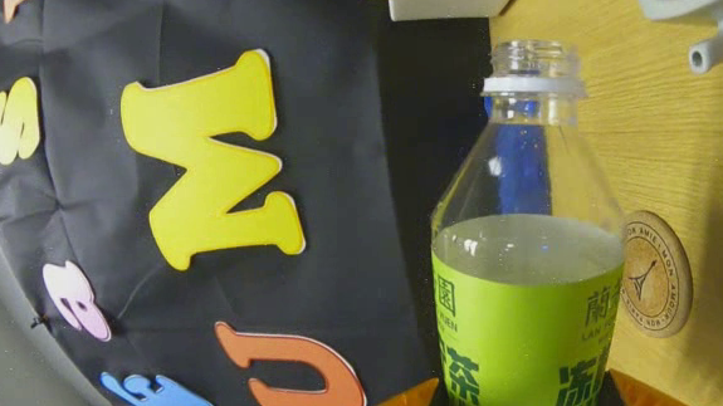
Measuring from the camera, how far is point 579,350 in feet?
0.285

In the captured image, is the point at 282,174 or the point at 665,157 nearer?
the point at 665,157

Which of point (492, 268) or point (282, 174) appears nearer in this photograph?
point (492, 268)

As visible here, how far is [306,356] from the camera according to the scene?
678 millimetres

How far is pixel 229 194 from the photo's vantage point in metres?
0.622

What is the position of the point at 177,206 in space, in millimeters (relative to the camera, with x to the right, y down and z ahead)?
(-328, 5, 642)

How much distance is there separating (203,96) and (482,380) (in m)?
0.624

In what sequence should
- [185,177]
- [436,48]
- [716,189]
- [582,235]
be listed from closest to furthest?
[582,235], [716,189], [436,48], [185,177]

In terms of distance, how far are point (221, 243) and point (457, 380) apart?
0.599 m

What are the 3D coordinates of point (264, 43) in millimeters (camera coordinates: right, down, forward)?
(-169, -265, 556)

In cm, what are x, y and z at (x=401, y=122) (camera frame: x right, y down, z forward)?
(5.3, -13.0, 56.1)

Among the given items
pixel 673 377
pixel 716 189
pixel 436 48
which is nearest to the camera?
pixel 716 189

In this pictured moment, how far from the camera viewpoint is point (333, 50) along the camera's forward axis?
548 mm

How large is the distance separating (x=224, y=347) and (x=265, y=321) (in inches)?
5.55

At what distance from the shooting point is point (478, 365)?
9.8cm

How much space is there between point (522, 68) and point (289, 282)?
1.979 ft

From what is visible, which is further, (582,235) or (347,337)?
(347,337)

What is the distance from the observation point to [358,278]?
24.48 inches

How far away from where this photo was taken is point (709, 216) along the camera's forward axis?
5.53 inches

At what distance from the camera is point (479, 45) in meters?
0.532

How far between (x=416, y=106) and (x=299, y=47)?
0.680 ft

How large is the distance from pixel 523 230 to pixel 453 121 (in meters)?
0.493

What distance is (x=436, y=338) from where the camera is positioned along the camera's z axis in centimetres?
62.3
